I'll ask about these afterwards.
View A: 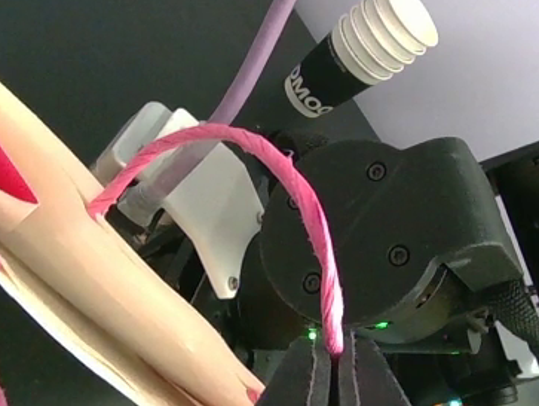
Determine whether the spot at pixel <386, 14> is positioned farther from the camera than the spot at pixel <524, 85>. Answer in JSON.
{"result": false}
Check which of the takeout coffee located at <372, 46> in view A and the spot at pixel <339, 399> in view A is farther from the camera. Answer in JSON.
{"result": "takeout coffee located at <372, 46> in view A"}
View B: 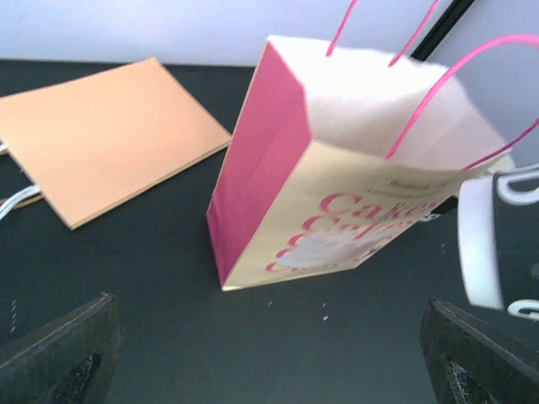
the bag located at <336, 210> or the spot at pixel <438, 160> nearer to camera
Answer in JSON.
{"result": "bag located at <336, 210>"}
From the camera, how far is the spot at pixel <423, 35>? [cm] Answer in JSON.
{"result_cm": 80.9}
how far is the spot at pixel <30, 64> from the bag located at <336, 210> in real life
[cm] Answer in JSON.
{"result_cm": 52.6}
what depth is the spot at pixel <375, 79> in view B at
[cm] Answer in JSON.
{"result_cm": 33.1}
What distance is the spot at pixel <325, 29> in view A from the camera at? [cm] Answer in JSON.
{"result_cm": 85.1}
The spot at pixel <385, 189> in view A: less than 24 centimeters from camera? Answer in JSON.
{"result": true}
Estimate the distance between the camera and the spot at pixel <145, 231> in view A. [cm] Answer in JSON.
{"result_cm": 24.5}
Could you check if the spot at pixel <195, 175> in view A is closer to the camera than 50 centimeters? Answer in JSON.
{"result": true}
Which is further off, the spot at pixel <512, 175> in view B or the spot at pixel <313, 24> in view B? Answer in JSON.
{"result": "spot at pixel <313, 24> in view B"}
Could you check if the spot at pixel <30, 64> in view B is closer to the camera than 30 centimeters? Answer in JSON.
{"result": false}
